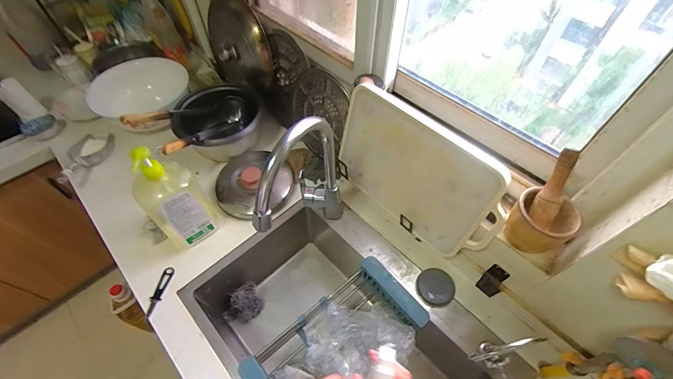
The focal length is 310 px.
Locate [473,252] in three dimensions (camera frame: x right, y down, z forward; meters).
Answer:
(0.312, 0.145, 0.718)

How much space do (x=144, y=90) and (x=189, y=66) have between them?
18.4 centimetres

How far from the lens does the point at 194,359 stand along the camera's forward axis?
25.42 inches

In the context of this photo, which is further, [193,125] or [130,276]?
[193,125]

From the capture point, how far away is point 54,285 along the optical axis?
53.17 inches

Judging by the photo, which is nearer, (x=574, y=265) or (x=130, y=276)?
(x=574, y=265)

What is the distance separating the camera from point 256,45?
3.016 ft

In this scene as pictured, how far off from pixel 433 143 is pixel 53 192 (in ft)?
4.11

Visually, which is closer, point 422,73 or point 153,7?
point 422,73

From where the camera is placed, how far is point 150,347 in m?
1.36

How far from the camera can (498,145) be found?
2.309 ft

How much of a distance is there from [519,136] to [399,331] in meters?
0.49

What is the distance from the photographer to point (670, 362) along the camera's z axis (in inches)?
14.97

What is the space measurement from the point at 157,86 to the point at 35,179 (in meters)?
0.48

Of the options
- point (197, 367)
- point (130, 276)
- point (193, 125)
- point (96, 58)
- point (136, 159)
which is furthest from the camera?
point (96, 58)

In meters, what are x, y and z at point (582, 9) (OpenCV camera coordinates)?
(0.461, -0.336, 0.589)

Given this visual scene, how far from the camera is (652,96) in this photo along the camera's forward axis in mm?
449

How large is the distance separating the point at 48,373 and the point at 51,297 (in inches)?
12.76

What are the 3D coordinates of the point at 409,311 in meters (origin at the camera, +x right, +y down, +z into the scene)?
(0.162, 0.272, 0.701)

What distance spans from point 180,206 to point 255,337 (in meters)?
0.44

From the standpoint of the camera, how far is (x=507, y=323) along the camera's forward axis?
26.50 inches

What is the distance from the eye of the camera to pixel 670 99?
0.43 meters

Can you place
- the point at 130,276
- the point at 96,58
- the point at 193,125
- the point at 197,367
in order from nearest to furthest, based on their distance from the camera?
the point at 197,367 < the point at 130,276 < the point at 193,125 < the point at 96,58
